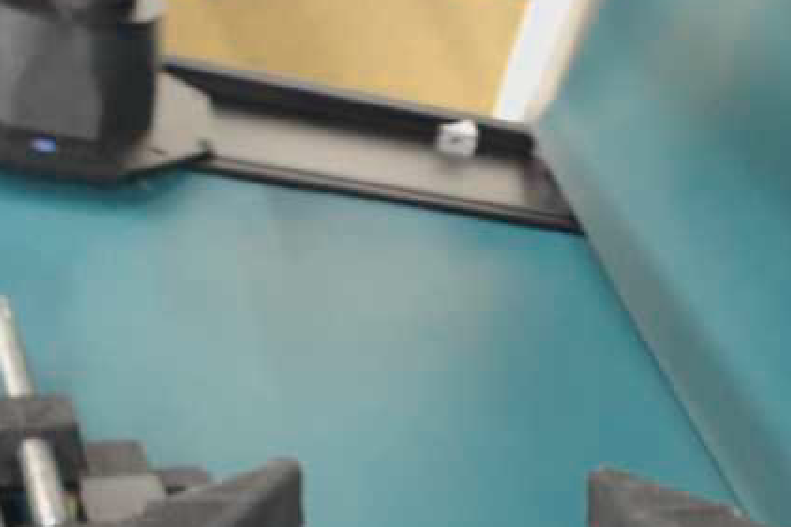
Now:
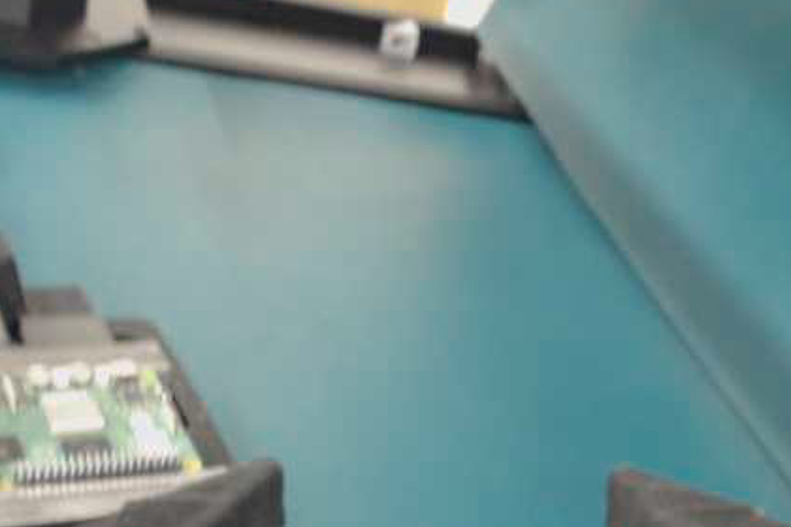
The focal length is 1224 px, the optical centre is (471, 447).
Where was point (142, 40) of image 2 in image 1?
[205, 152]
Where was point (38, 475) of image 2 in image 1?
out of view
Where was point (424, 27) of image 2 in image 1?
[482, 125]
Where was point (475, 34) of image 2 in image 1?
[529, 130]
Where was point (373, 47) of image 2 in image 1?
[431, 145]
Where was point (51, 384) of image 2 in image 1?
out of view
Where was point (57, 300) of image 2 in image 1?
[115, 455]
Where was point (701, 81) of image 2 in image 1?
[750, 220]
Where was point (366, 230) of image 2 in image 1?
[415, 357]
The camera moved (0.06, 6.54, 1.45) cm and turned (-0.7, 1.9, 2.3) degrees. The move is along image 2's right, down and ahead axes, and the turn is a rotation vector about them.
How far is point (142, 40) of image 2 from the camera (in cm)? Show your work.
Match in image 1: (205, 152)
Lens distortion: small
Corrected for the turn = (205, 152) rotated by (0.7, -1.9, -2.3) degrees = (149, 146)
Disparity in y = 146 - 40 = 106 px
Pixels from centre = 146 - 447 = -301 px
Depth = (focal length * move down - pixels from centre * move ahead) / disparity = (1224 * 6.54 - (-301) * 1.45) / 106 = (8004.96 - (-436.45)) / 106 = 8441.41 / 106 = 79.6 cm
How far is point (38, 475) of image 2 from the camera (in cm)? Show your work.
Match in image 1: out of view, so can't triangulate
Depth by eye ~ 37.2 cm
